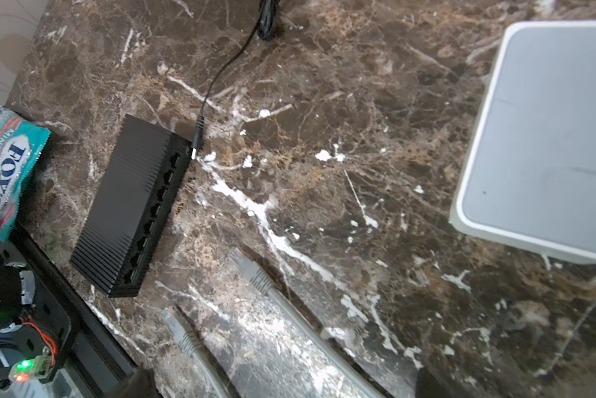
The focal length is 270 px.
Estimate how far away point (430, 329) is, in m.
0.156
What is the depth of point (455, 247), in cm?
15.7
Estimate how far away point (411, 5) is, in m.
0.187
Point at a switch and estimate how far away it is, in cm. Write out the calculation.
Position in the image: (133, 204)
Edge pixels: (100, 288), (162, 127)
Apparent size = sqrt((162 - 100)^2 + (288 - 127)^2) = 173 px
True size: about 13.7 cm
Depth = focal length * true size / apparent size = 270 * 13.7 / 173 = 21.4 cm
